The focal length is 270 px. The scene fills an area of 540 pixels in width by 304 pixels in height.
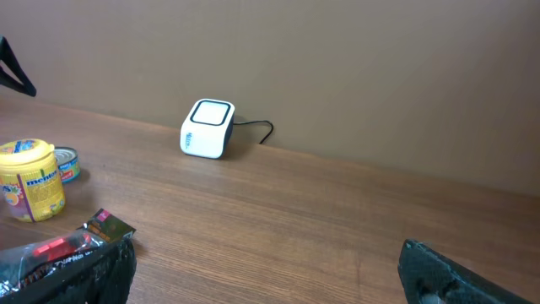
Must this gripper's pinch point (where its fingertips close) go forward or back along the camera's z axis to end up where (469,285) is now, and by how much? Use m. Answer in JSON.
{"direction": "back", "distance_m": 0.031}

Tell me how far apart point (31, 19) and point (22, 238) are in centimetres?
60.7

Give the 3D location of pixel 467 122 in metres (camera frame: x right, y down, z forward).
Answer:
(0.410, -0.059, 0.554)

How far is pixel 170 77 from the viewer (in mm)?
646

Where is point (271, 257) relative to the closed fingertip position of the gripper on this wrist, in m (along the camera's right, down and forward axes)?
(0.005, 0.096, 0.244)

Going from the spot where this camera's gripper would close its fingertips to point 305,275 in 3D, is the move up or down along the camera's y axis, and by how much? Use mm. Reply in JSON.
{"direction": "down", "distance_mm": 111}

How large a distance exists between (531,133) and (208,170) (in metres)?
0.639

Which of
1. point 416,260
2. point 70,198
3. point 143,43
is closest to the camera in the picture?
point 416,260

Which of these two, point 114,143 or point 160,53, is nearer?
point 114,143

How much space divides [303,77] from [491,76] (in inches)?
14.03

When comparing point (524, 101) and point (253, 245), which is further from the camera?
point (524, 101)

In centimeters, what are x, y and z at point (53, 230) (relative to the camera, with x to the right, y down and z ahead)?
(-26.4, 9.8, 33.5)

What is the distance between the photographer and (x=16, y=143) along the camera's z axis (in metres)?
0.324

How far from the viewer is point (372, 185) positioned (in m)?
0.533

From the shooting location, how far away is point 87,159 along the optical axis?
0.495 metres

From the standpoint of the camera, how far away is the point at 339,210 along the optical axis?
1.463 ft

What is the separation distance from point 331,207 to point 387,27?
356 mm

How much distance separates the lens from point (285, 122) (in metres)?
0.633

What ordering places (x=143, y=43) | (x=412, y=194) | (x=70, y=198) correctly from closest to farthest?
(x=70, y=198), (x=412, y=194), (x=143, y=43)

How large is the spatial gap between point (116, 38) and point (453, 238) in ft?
2.560

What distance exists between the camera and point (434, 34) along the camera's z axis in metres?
0.506

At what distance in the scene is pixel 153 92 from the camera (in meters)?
0.669

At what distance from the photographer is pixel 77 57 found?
2.203ft

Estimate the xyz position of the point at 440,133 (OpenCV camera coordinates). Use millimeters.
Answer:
(364, -36, 574)

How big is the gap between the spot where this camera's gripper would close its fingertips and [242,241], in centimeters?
27.8

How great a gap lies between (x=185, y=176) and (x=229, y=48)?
0.975 ft
